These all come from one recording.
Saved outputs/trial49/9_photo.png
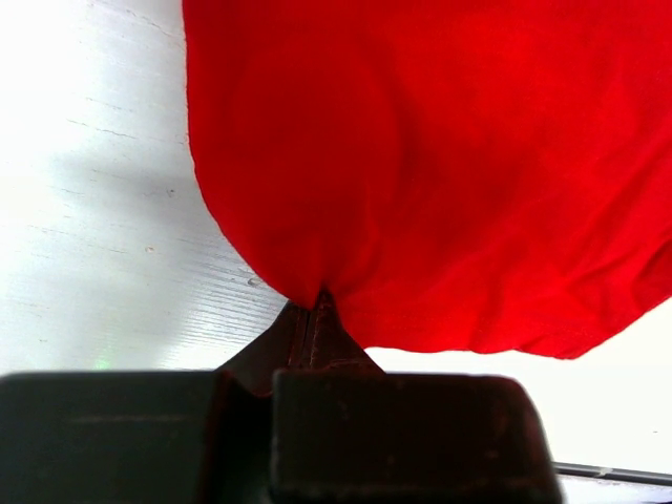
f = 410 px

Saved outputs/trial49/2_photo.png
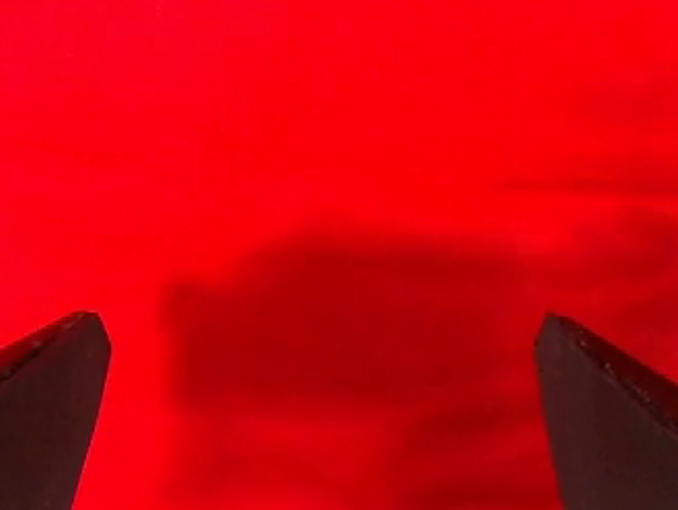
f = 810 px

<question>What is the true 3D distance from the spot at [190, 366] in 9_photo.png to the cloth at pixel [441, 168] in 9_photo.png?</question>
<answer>0.138 m</answer>
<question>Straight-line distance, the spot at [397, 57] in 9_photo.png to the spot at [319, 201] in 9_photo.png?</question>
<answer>0.040 m</answer>
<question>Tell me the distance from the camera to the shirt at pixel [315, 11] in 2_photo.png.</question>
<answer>0.153 m</answer>
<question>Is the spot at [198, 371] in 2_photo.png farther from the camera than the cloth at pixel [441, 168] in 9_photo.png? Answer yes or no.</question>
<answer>Yes</answer>
